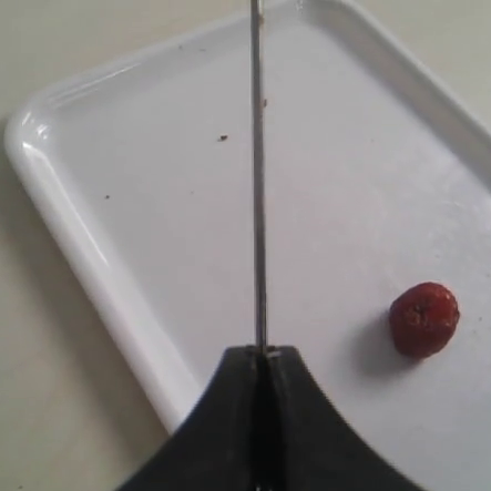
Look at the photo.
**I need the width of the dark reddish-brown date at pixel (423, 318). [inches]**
1.0 inches

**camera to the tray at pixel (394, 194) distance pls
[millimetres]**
248 millimetres, roughly.

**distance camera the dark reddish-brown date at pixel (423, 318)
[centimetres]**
Approximately 19.7 centimetres.

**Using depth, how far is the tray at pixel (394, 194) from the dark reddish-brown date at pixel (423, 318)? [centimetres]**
That's roughly 7.1 centimetres.

